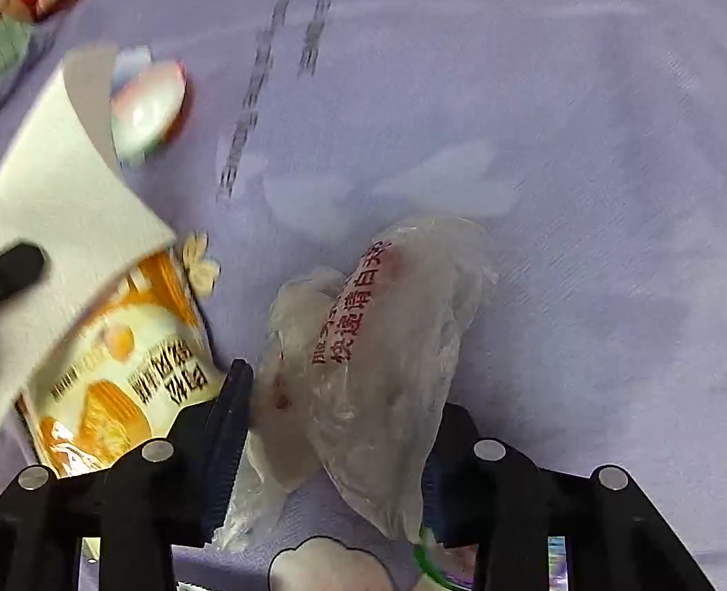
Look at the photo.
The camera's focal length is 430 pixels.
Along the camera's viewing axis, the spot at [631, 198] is 147 mm out.
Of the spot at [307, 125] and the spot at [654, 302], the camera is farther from the spot at [307, 125].
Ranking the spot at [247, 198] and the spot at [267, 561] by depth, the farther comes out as the spot at [247, 198].
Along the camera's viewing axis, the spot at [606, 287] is 144 mm out.
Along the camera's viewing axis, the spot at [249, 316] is 183 mm out.
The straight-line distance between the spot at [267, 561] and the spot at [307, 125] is 204 mm.
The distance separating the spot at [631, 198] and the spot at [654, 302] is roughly 43 mm.
